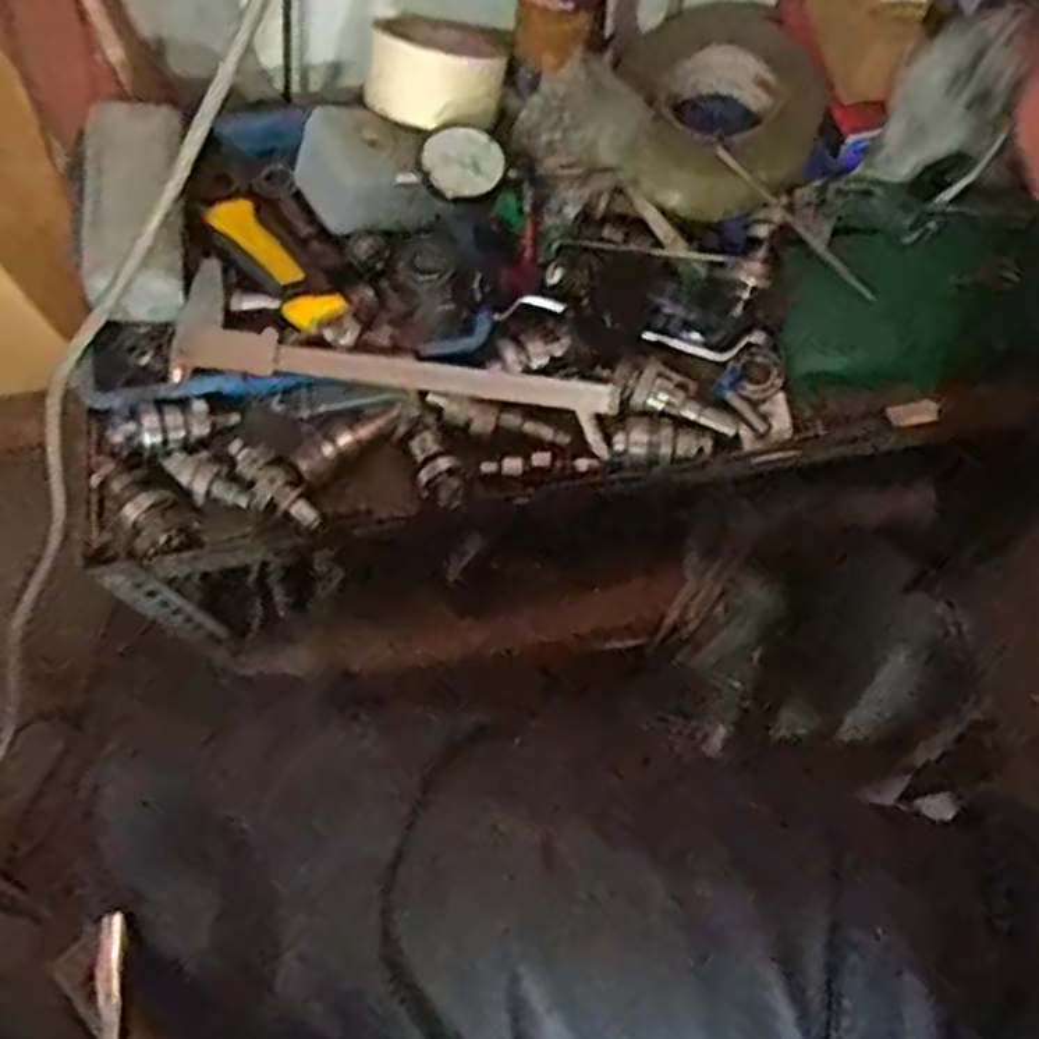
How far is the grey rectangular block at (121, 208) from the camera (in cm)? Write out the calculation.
Edge pixels: (128, 102), (131, 321)
Actual size ≈ 13.9 cm
Apparent size = √((131 - 128)² + (321 - 102)²) = 219 px
Focal length ≈ 1000 px
Depth = focal length · actual size / apparent size = 1000 · 13.9 / 219 = 63.5 cm
